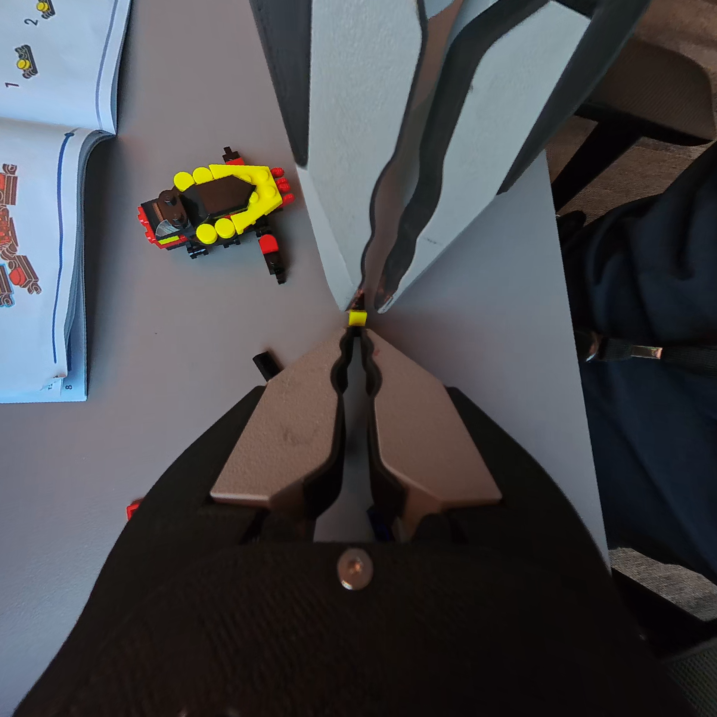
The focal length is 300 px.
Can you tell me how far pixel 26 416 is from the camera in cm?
12.2

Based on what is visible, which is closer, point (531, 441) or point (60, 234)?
point (60, 234)

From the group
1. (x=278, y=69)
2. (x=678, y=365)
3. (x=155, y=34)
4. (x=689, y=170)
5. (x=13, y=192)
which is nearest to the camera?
(x=278, y=69)

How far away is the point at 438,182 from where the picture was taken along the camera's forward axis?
0.094 meters

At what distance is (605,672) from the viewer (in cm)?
4.0

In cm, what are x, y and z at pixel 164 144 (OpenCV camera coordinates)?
(-9.8, -10.8, 15.2)

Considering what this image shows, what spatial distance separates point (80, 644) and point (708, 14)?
2775 millimetres

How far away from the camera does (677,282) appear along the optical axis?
0.664 ft

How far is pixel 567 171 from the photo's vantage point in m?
0.432

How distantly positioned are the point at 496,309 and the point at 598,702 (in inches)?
6.47

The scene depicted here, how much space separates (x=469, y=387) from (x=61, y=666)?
0.533 ft

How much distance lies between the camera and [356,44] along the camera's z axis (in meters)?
0.066

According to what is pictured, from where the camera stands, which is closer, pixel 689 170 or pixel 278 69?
pixel 278 69

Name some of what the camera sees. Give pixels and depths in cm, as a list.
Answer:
- black brick [267, 365]: 14.1 cm
- open instruction booklet [39, 232]: 11.9 cm

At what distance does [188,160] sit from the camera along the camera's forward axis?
153 mm

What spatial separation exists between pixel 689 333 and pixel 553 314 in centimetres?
9.6

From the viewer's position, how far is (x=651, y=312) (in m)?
0.212

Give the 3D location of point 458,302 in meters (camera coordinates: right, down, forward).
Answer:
(0.057, -0.032, 0.172)
